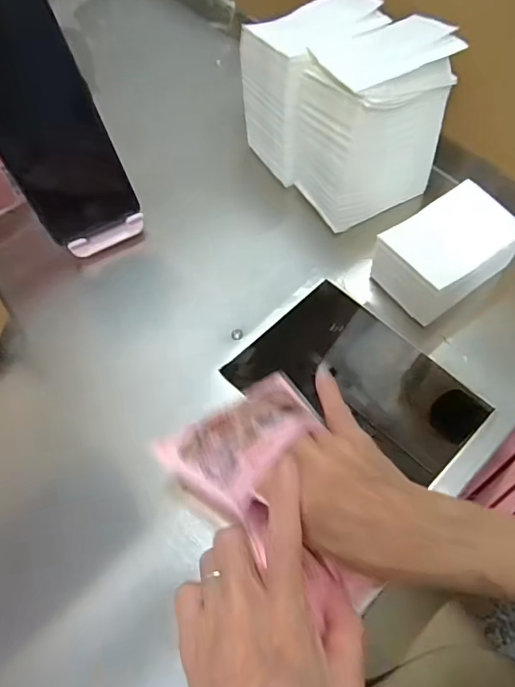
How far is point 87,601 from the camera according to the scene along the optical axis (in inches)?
29.92

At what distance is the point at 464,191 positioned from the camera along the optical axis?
1.264 ft

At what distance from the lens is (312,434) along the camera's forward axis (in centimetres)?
29.3

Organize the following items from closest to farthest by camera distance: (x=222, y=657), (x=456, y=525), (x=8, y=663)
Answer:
1. (x=222, y=657)
2. (x=456, y=525)
3. (x=8, y=663)

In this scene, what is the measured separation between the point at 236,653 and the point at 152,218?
395mm

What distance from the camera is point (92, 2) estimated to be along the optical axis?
626mm

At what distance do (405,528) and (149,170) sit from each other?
1.377 ft

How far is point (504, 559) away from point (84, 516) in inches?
28.07

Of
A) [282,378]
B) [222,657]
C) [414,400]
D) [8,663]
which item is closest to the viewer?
[222,657]

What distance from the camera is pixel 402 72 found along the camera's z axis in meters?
0.356

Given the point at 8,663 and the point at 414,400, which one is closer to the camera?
the point at 414,400

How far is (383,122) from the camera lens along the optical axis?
1.233ft

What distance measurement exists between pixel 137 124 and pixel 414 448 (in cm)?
44.2

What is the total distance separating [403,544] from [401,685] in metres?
0.251

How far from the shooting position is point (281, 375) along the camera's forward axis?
0.370m

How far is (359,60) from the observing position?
36.4cm

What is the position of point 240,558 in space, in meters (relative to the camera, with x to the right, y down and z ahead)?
(-0.009, 0.120, 0.251)

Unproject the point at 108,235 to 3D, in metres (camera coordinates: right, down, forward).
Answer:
(-0.124, -0.087, 0.436)

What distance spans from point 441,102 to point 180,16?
0.369m

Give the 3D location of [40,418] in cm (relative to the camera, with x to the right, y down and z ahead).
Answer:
(-33.0, 12.3, 76.1)

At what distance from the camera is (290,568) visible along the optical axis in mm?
232

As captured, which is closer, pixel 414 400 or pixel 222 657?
pixel 222 657

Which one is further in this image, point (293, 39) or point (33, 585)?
point (33, 585)
